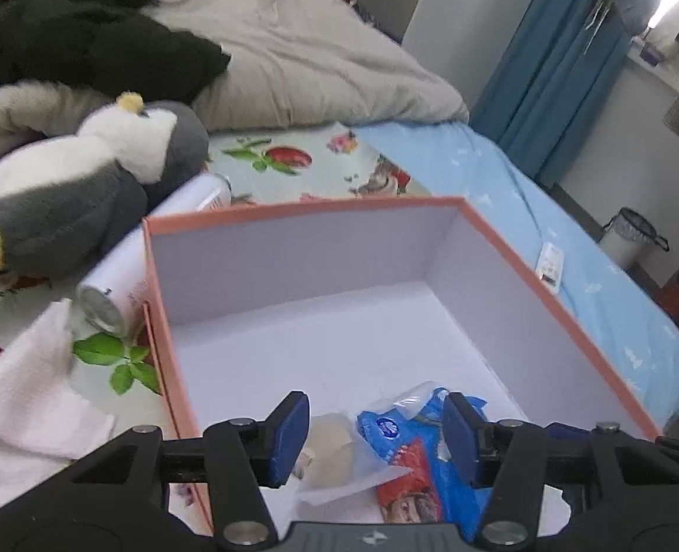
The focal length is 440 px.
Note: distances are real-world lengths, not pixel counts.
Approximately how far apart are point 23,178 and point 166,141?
0.158 metres

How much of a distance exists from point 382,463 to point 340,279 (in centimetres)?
19.3

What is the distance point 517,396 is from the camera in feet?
1.317

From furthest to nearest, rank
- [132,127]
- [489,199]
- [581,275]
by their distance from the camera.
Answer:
[489,199] → [581,275] → [132,127]

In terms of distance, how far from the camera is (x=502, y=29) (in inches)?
77.48

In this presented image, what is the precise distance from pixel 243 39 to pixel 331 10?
46.5 centimetres

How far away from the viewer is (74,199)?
1.060 feet

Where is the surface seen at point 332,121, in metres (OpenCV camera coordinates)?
(-0.015, -0.269, 0.732)

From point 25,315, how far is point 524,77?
247.9 centimetres

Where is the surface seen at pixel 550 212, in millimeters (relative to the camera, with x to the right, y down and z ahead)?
(405, -128, 778)

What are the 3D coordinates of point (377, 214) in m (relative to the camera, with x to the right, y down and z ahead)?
(0.034, -0.057, 0.398)

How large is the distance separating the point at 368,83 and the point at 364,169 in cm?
24.3

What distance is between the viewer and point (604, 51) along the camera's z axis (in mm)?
1661

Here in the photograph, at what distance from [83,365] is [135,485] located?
312mm

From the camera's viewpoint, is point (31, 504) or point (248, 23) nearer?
point (31, 504)

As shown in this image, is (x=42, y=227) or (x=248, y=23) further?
(x=248, y=23)

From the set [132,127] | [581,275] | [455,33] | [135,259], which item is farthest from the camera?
[455,33]

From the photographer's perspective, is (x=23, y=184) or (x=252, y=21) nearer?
(x=23, y=184)

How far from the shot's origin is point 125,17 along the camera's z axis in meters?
0.455

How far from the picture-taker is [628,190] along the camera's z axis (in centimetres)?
189.5

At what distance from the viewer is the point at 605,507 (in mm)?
55

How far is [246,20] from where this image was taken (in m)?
0.816

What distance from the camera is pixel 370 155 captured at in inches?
25.81
